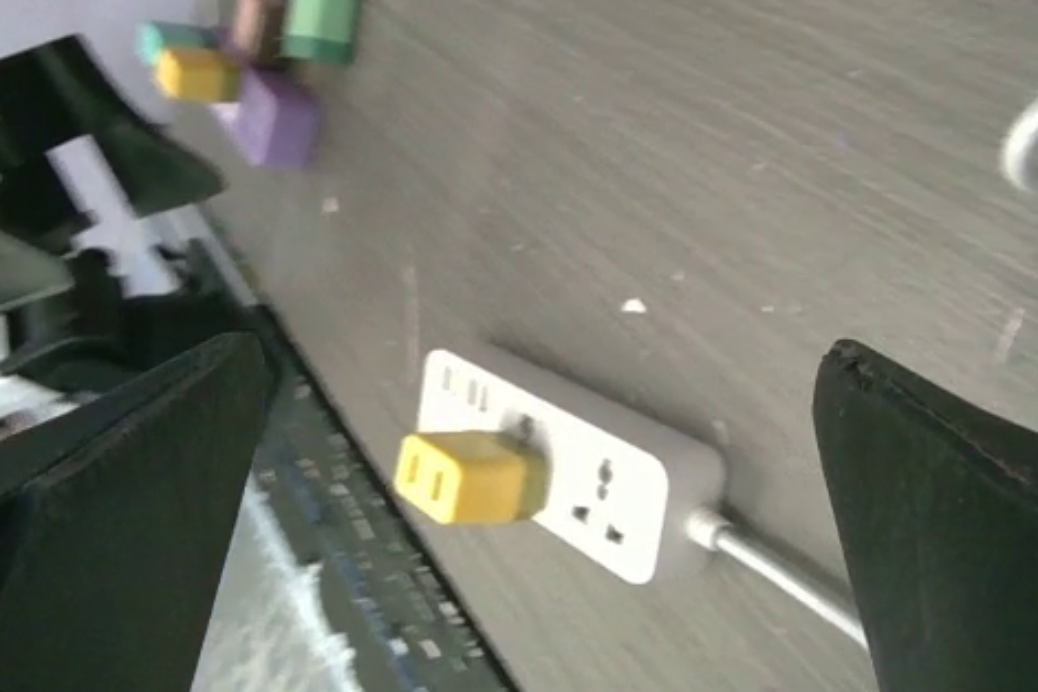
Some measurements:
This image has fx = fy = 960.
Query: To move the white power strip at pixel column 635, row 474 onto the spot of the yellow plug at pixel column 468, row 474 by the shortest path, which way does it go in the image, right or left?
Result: Left
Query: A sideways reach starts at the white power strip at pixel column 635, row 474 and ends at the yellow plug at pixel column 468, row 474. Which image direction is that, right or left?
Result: Left
